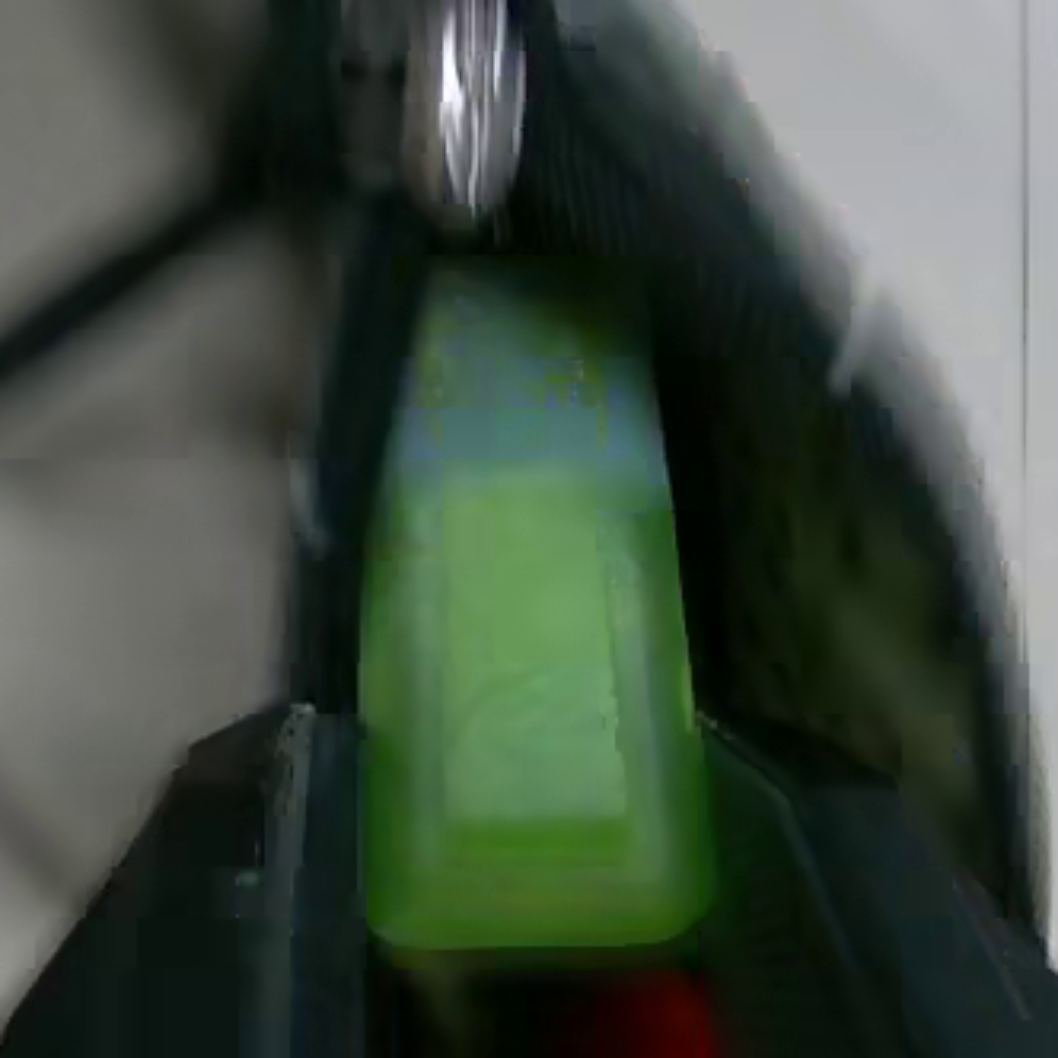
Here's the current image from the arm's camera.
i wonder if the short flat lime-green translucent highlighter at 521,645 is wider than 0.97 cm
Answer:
Yes.
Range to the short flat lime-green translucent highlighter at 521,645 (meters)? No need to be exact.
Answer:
Roughly 0.09 m.
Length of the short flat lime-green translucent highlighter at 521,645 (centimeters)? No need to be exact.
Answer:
Roughly 5 cm.
